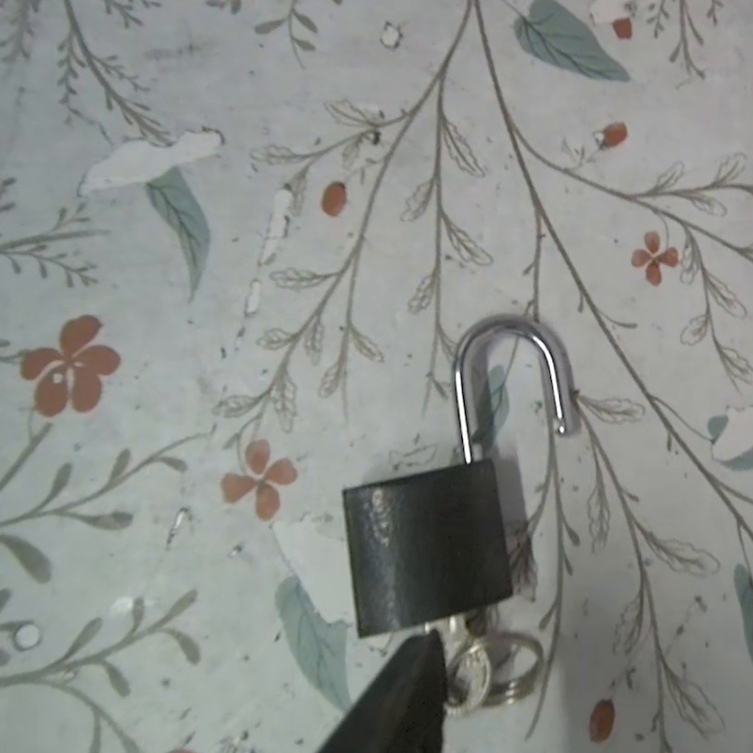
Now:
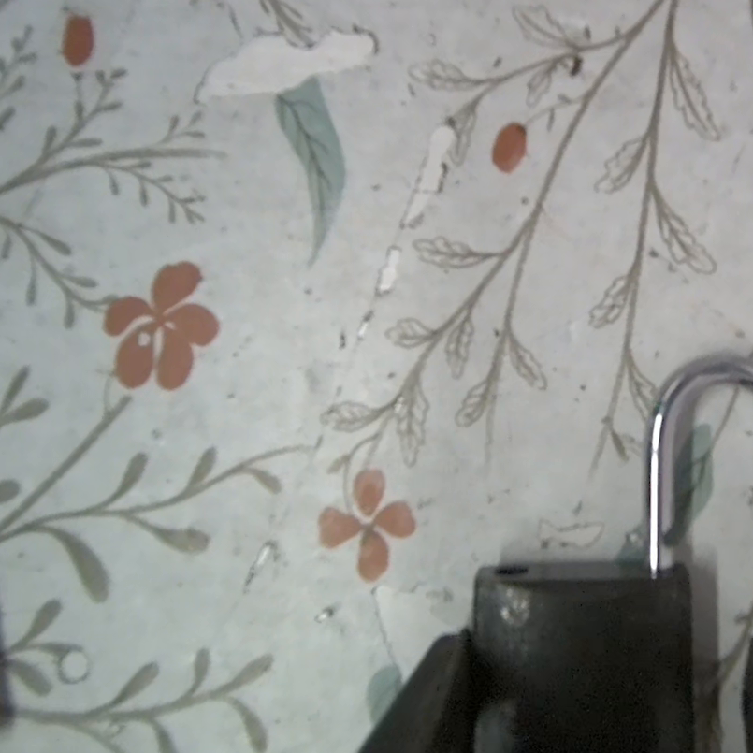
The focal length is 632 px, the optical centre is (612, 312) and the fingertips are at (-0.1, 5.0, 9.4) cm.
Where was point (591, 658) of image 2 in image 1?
[429, 521]
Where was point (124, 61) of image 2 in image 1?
[12, 171]
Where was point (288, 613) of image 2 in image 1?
[205, 556]
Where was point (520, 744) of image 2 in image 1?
[392, 588]
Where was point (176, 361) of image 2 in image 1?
[87, 390]
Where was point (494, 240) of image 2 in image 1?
[331, 265]
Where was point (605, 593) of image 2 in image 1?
[433, 478]
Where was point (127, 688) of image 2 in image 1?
[77, 642]
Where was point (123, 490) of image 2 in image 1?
[53, 494]
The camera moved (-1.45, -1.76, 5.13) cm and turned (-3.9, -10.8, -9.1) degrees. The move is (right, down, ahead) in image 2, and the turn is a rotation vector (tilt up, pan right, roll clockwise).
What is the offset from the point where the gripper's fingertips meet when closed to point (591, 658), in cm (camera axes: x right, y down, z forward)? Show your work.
In image 1: (429, 521)
Lens distortion: small
With the camera's turn undone = (429, 521) rotated by (3.9, 10.8, 9.1) degrees = (529, 447)
Disparity in y = 447 − 658 = -211 px
Pixels from centre = 447 − 312 = 135 px
Depth = (focal length × move down − pixels from centre × move ahead) ÷ disparity = (632 × (-1.76) − 135 × 5.13) ÷ (-211) = (-1112.32 − 692.55) ÷ (-211) = -1804.87 ÷ (-211) = 8.6 cm
Right of the camera ≈ -0.3 cm
Down from the camera ≈ 4.4 cm
Offset = (right, down, depth) − fingertips = (-0.3, 4.4, 8.6) − (-0.1, 5.0, 9.4) = (-0.2, -0.6, -0.8) cm
Between the fingers? yes
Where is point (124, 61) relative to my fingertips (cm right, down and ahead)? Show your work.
In image 1: (12, 171)
Lens distortion: small
With the camera's turn undone = (12, 171) rotated by (3.9, 10.8, 9.1) degrees = (224, 74)
Disparity in x = 224 − 124 = 100 px
Pixels from centre = 224 − 612 = -388 px
Depth = (focal length × move right − pixels from centre × move ahead) ÷ disparity = (632 × (-1.45) − (-388) × 5.13) ÷ 100 = (-916.4 − (-1990.44)) ÷ 100 = 1074.04 ÷ 100 = 10.7 cm
Right of the camera ≈ -8.3 cm
Down from the camera ≈ -4.0 cm
Offset = (right, down, depth) − fingertips = (-8.3, -4.0, 10.7) − (-0.1, 5.0, 9.4) = (-8.2, -9.0, 1.3) cm
Between the fingers? no
